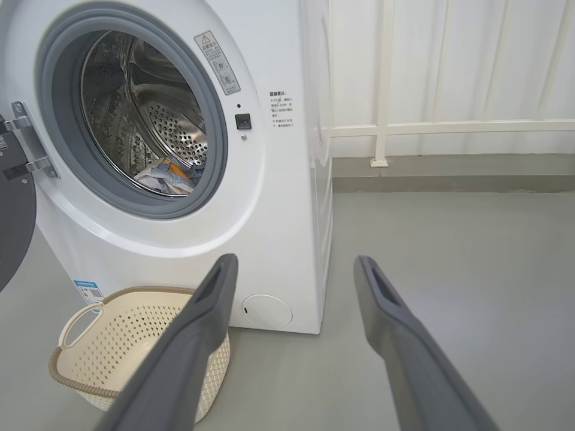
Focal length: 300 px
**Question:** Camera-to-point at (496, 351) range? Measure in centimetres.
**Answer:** about 53 cm

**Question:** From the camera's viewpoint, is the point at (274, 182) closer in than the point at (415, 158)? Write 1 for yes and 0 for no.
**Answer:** 1

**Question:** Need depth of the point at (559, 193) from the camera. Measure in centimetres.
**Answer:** about 103 cm

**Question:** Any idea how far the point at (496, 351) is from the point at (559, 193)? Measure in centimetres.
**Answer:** about 85 cm

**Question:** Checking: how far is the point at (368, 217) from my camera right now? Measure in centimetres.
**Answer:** about 101 cm

